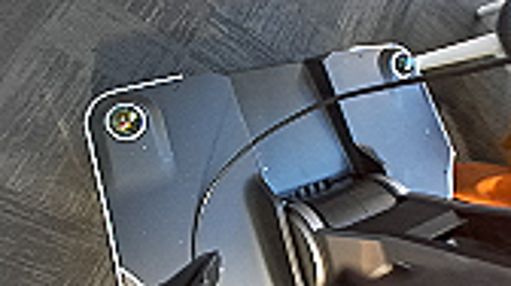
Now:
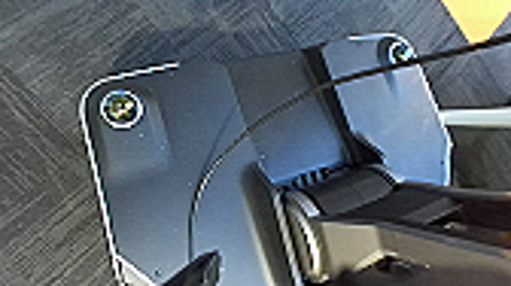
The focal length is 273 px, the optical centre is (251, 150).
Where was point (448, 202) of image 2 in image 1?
[453, 216]
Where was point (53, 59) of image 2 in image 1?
[22, 149]
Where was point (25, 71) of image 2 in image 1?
[0, 171]
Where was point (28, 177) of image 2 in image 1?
[46, 270]
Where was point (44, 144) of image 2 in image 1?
[48, 234]
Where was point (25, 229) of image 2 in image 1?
out of view
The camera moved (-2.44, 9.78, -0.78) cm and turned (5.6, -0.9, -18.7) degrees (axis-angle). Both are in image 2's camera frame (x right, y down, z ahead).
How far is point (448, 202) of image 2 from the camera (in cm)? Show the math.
Match in image 1: (453, 216)
Lens distortion: small
Without the rotation = (453, 216) rotated by (-5.6, 0.9, 18.7) degrees = (430, 312)
Parallax in y = 312 − 202 = 110 px
Pixels from centre = 312 − 150 = 162 px
Depth = (focal length × move down − pixels from centre × move ahead) ÷ parallax = (273 × 9.78 − 162 × (-0.78)) ÷ 110 = (2669.94 − (-126.36)) ÷ 110 = 2796.3 ÷ 110 = 25.4 cm
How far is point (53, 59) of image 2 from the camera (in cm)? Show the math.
Match in image 1: (22, 149)
Lens distortion: small
Without the rotation = (22, 149) rotated by (-5.6, 0.9, 18.7) degrees = (39, 104)
Parallax in y = 104 − 59 = 45 px
Pixels from centre = 104 − 150 = -46 px
Depth = (focal length × move down − pixels from centre × move ahead) ÷ parallax = (273 × 9.78 − (-46) × (-0.78)) ÷ 45 = (2669.94 − 35.88) ÷ 45 = 2634.06 ÷ 45 = 58.5 cm
